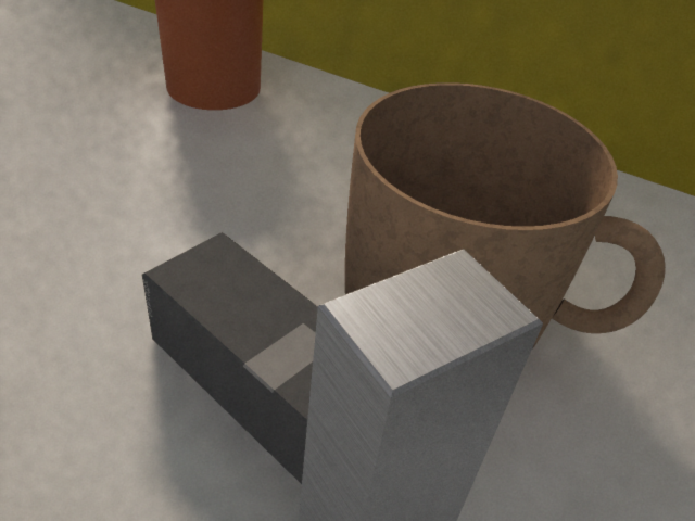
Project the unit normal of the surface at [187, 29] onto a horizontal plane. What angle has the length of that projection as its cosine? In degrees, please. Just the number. 1
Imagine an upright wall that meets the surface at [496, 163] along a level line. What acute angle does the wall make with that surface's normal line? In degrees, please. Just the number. 88
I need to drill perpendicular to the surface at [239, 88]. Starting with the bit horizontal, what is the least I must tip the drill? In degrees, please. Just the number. 2
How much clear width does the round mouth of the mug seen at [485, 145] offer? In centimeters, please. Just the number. 9.6
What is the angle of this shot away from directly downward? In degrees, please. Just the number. 48
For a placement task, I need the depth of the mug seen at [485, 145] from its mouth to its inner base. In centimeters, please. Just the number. 7.8
